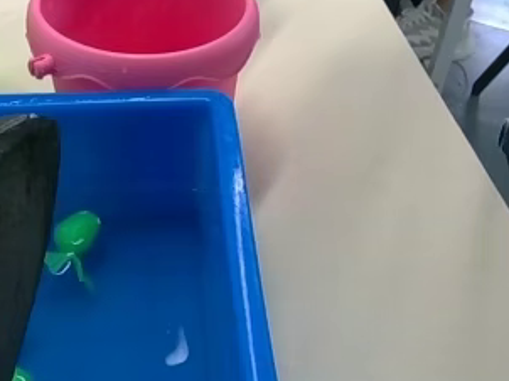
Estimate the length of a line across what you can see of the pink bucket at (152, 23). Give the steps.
Real span: about 10.0 cm
Edge pixels: (27, 21), (258, 26)
Span in pixels = sqrt((258 - 27)^2 + (26 - 21)^2) = 231 px
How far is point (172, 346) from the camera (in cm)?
25.9
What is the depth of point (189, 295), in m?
0.276
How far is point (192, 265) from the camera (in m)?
0.289
